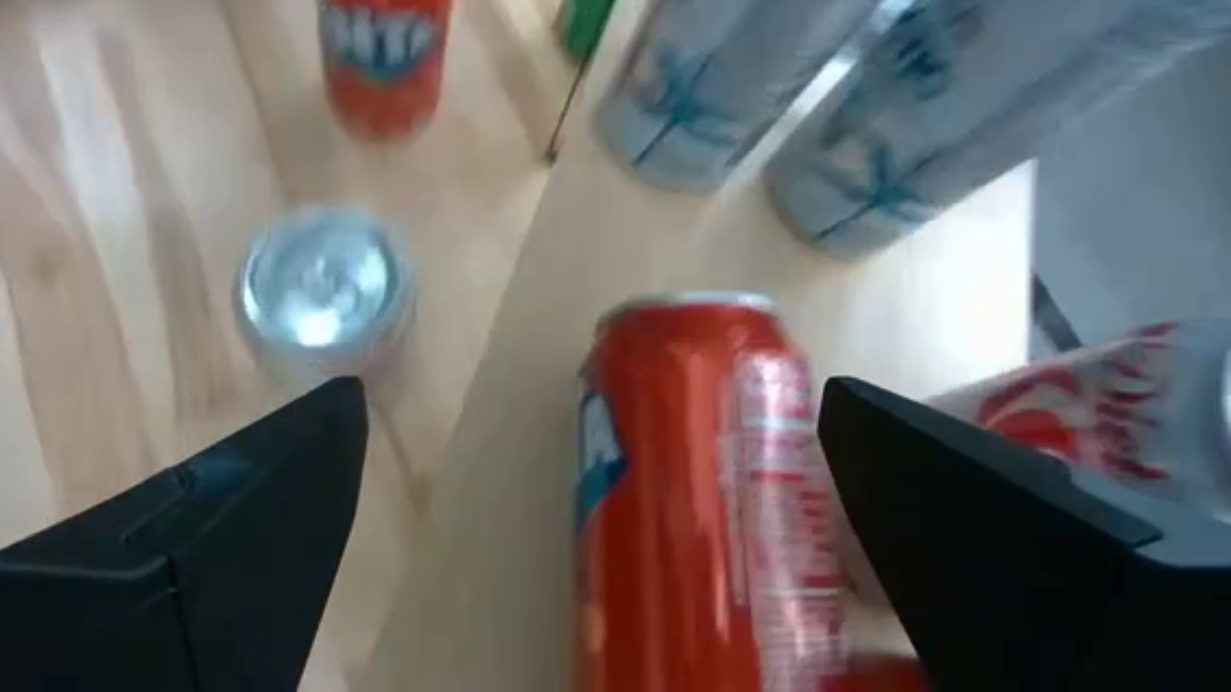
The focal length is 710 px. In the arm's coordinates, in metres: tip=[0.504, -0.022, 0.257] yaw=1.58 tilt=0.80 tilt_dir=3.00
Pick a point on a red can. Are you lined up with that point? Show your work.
Red can: pixel (1129, 407)
Where the gripper would land if lowered vertically: (526, 509)
Offset right in the picture ≈ 0.103 m
Offset up in the picture ≈ 0.007 m
Picture right, in the arm's axes = (cos(yaw), sin(yaw)) = (cos(1.58), sin(1.58)) = (-0.009, 1.000)
Picture up, in the arm's axes = (-sin(yaw), cos(yaw)) = (-1.000, -0.009)
Move = offset right × picture right + offset up × picture up = 0.103 × (-0.009, 1.000) + 0.007 × (-1.000, -0.009) = (-0.008, 0.103) m
New position = tip + move = (0.504, -0.022) + (-0.008, 0.103) = (0.496, 0.081) m
Distance to move = √((-0.008)² + 0.103²) = 0.103 m
Lined up (within 0.02 m)? 0.103 ≥ 0.02, so no
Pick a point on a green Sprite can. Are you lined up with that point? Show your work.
Green Sprite can: pixel (586, 5)
Where the gripper would land if lowered vertically: (526, 509)
Offset right in the picture ≈ 0.042 m
Offset up in the picture ≈ 0.297 m
Picture right, in the arm's axes = (cos(yaw), sin(yaw)) = (cos(1.58), sin(1.58)) = (-0.009, 1.000)
Picture up, in the arm's axes = (-sin(yaw), cos(yaw)) = (-1.000, -0.009)
Move = offset right × picture right + offset up × picture up = 0.042 × (-0.009, 1.000) + 0.297 × (-1.000, -0.009) = (-0.297, 0.039) m
New position = tip + move = (0.504, -0.022) + (-0.297, 0.039) = (0.207, 0.017) m
Distance to move = √((-0.297)² + 0.039²) = 0.300 m
Lined up (within 0.02 m)? 0.300 ≥ 0.02, so no
